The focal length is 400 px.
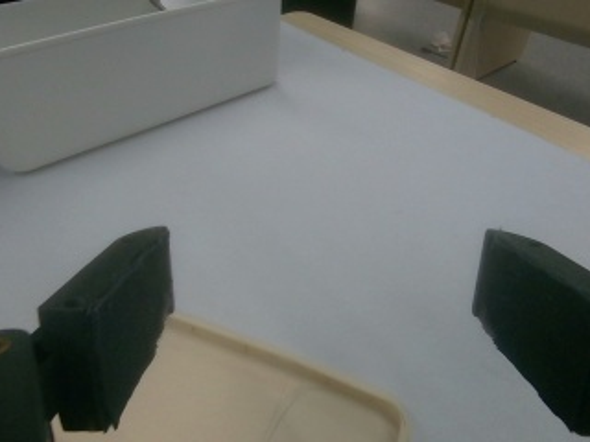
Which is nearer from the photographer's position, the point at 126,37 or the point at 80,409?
the point at 80,409

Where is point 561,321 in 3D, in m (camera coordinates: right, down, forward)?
(0.047, 0.018, 0.072)

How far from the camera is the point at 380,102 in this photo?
0.390m

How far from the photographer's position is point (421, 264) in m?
0.251

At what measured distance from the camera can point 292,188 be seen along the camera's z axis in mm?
300

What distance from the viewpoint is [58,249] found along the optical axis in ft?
0.841

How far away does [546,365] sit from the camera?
2.98 inches

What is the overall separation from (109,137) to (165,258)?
27.7 cm

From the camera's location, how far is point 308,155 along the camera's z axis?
1.081 feet

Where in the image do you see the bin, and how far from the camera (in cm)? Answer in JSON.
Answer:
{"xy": [109, 83], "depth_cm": 30.3}

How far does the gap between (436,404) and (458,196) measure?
157 mm

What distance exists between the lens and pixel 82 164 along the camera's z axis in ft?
1.037

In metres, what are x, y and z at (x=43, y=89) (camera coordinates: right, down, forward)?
(-0.177, -0.093, 0.277)

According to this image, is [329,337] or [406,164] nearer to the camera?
[329,337]

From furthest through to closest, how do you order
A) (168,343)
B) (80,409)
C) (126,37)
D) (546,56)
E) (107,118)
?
1. (546,56)
2. (107,118)
3. (126,37)
4. (168,343)
5. (80,409)

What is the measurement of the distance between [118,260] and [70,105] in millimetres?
271

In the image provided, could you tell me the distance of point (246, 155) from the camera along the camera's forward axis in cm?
32.9

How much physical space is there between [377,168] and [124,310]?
0.889 ft
